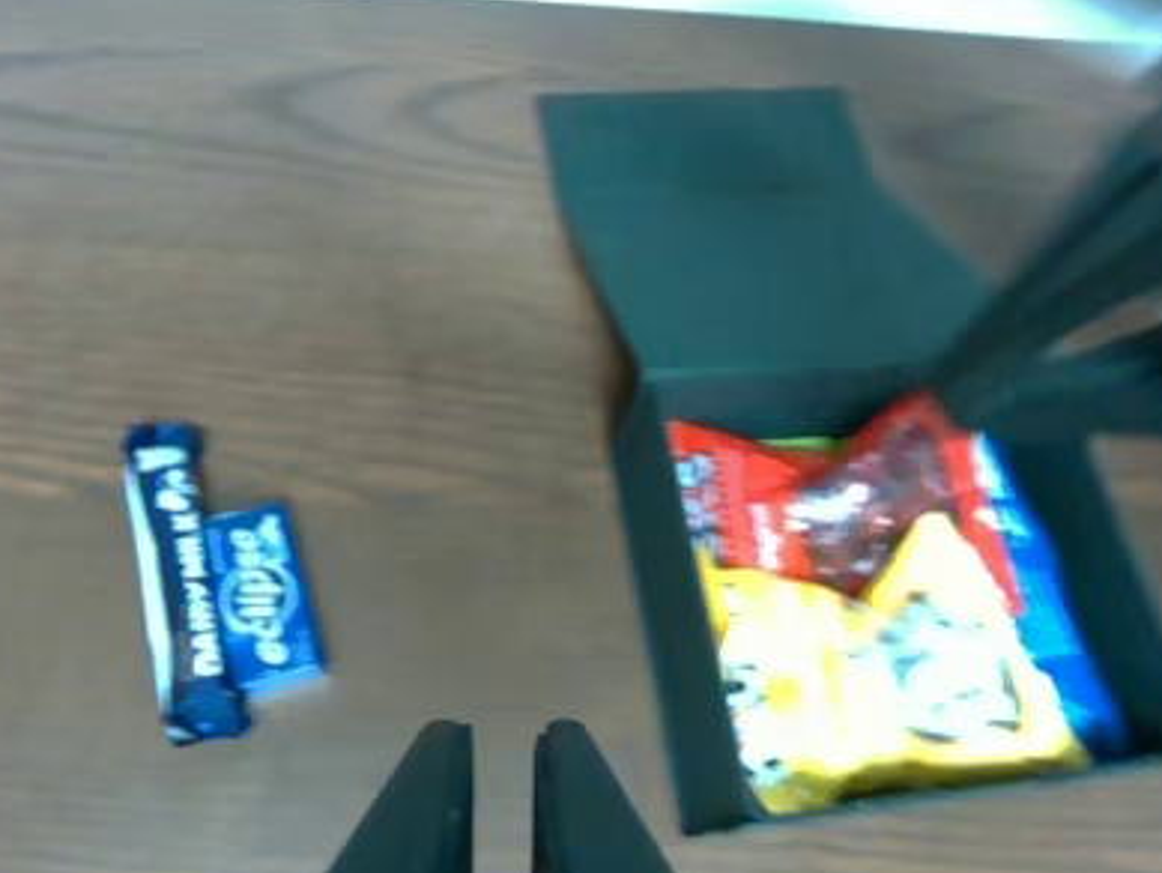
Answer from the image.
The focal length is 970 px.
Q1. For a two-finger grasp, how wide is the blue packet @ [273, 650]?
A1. approximately 3.8 centimeters

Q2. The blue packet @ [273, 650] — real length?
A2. approximately 7.9 centimeters

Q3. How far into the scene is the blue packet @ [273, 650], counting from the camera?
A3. approximately 40.8 centimeters

